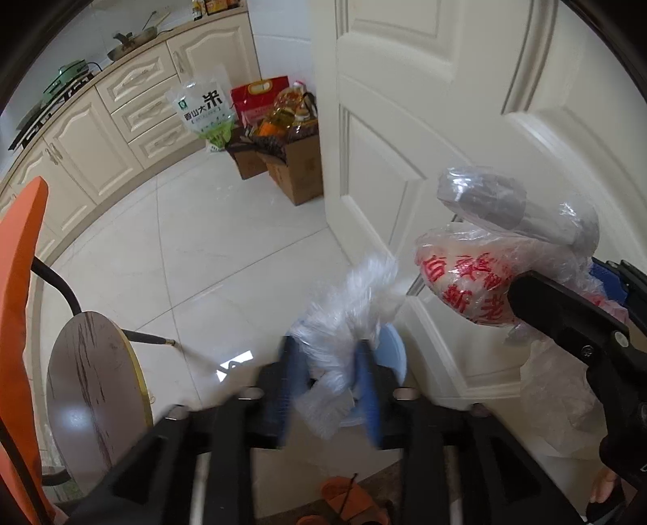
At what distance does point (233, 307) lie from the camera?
2.803 ft

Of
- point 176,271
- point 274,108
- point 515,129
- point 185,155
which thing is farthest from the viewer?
point 185,155

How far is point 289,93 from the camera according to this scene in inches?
28.93

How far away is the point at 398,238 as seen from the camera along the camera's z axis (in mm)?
516

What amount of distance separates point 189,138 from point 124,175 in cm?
44.2

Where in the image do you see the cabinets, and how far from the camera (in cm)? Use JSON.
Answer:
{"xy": [134, 120], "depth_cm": 84.9}

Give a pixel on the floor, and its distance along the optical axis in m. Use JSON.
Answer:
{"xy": [227, 258], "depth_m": 0.937}

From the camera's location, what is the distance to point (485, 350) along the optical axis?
0.38 metres

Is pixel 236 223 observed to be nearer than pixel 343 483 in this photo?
No

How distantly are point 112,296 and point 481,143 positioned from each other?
4.418 feet

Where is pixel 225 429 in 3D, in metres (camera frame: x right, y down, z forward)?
(-0.029, 0.043, 0.064)

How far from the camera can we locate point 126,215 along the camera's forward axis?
43.02 inches

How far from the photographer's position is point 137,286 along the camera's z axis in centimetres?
90.7

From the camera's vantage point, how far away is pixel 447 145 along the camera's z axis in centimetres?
25.5

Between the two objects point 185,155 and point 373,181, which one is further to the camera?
point 185,155

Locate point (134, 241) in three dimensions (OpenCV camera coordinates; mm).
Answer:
(-936, -200, 1010)

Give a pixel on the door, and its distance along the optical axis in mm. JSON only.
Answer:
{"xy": [404, 120], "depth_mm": 300}

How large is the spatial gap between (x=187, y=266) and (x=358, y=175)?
754 millimetres

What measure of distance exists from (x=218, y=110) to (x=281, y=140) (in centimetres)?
61.4

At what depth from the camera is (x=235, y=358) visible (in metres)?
0.78
